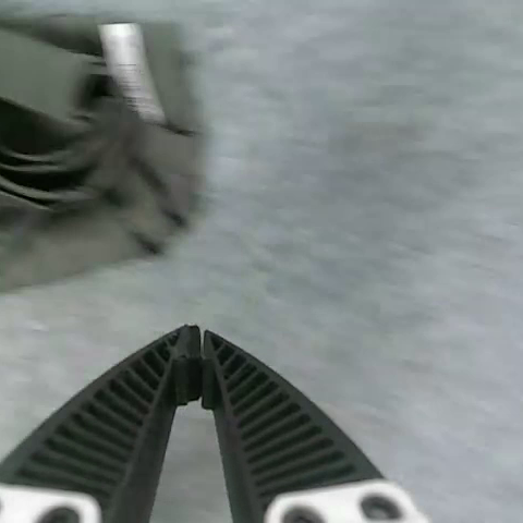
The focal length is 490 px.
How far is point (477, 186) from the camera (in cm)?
26.2
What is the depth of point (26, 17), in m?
0.236
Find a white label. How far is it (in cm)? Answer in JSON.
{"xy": [122, 38], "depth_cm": 22.4}
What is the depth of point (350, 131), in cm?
25.4
